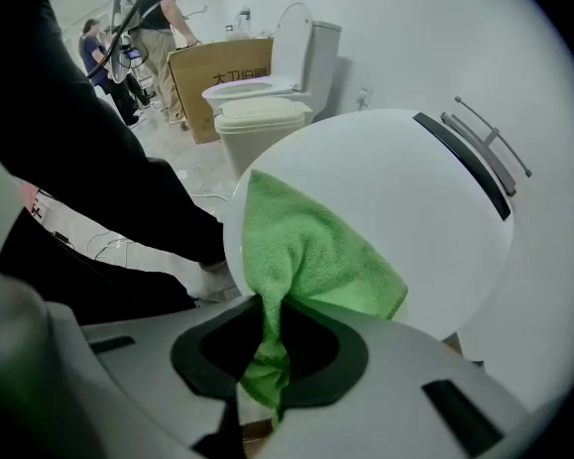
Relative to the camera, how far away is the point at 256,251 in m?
0.110

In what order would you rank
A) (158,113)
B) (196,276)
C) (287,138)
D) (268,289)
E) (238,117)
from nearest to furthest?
(268,289)
(287,138)
(238,117)
(196,276)
(158,113)

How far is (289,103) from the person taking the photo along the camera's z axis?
16.05 inches

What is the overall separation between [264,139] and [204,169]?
57.0 cm

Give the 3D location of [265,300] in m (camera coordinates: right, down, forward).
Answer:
(-0.014, 0.049, 0.096)

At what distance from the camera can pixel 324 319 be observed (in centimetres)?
6.9

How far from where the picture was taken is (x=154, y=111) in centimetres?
131.3

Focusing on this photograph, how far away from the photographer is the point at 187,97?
597 millimetres

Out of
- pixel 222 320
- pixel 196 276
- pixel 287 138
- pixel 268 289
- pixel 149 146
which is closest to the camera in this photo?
pixel 222 320

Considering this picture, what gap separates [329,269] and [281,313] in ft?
0.160

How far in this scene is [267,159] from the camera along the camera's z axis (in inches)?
7.16

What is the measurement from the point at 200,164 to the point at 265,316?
98.3 cm

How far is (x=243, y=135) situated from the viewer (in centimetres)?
36.8

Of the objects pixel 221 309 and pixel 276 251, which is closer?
pixel 221 309

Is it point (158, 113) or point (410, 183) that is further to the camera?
point (158, 113)

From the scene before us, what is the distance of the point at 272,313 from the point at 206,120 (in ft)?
3.783

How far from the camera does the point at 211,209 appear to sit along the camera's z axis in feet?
2.150

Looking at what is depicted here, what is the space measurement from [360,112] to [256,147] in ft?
0.983

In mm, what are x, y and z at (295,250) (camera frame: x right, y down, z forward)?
(7, 15, 110)

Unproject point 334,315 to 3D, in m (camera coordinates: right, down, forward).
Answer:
(0.026, 0.046, 0.073)

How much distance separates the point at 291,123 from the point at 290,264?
43.5 cm

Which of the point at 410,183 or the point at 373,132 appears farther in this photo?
the point at 373,132

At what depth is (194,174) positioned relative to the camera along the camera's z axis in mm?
749
